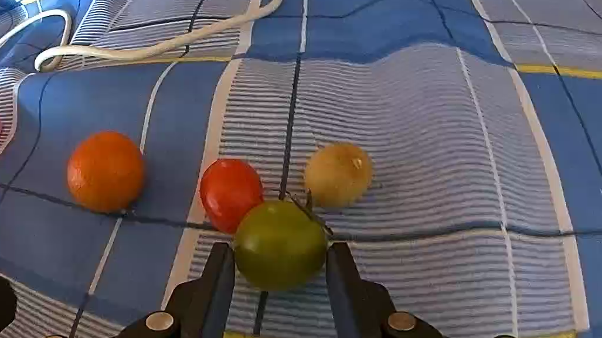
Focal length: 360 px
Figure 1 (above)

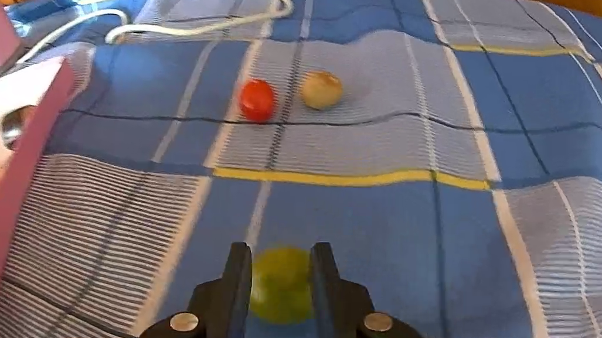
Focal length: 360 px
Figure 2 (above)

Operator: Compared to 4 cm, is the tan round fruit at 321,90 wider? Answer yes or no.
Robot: no
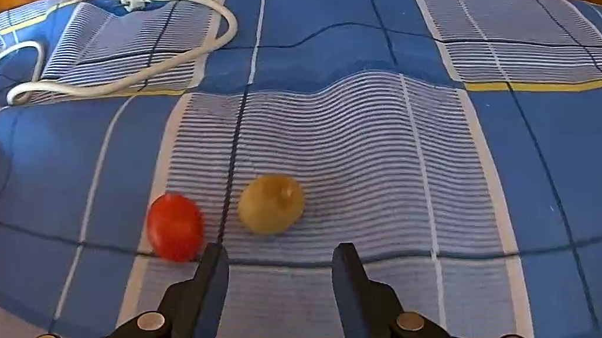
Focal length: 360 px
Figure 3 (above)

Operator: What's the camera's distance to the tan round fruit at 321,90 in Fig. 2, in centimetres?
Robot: 23.0 cm
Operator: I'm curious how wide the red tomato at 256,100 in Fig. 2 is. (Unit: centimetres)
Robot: 2.6 cm
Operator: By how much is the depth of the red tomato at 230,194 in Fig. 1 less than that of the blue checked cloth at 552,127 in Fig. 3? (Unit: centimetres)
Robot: 2.7 cm
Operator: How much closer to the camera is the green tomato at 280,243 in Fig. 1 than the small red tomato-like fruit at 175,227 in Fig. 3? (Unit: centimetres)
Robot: 3.1 cm
